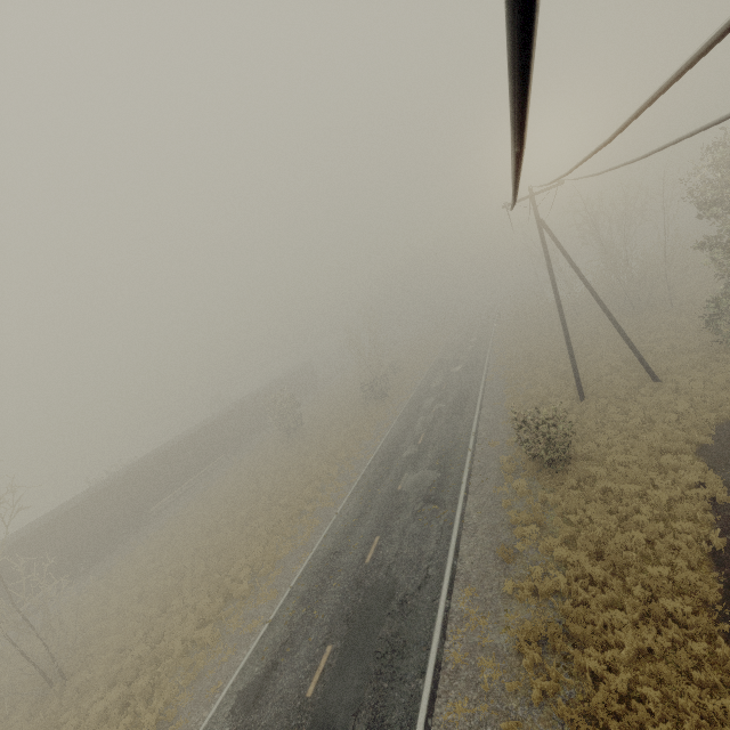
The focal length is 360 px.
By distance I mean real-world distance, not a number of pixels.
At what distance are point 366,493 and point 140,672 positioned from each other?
12278 mm

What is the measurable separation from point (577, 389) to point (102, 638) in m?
28.0

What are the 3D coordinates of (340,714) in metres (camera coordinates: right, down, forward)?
(-0.67, 9.56, 9.98)

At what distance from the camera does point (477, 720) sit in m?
8.81

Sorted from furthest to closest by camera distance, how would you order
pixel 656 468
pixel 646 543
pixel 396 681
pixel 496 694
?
pixel 656 468 → pixel 646 543 → pixel 396 681 → pixel 496 694

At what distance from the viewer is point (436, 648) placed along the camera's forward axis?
10.8m

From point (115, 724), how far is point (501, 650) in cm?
1398

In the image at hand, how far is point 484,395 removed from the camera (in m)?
28.5

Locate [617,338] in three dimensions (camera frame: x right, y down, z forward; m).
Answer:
(19.12, -2.03, 27.62)

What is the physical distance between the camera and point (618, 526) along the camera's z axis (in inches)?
494

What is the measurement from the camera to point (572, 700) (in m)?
8.45

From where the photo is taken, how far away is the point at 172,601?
727 inches

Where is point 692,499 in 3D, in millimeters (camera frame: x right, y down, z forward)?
(10851, 4435, 12078)

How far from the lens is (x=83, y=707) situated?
46.9 ft

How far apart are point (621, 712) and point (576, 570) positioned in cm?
393

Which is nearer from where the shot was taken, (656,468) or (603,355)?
(656,468)

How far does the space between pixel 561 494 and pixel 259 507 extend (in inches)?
749

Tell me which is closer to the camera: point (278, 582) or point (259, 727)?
point (259, 727)

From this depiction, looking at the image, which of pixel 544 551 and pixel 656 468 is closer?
pixel 544 551

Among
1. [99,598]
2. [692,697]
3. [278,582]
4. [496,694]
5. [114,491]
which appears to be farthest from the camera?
[114,491]
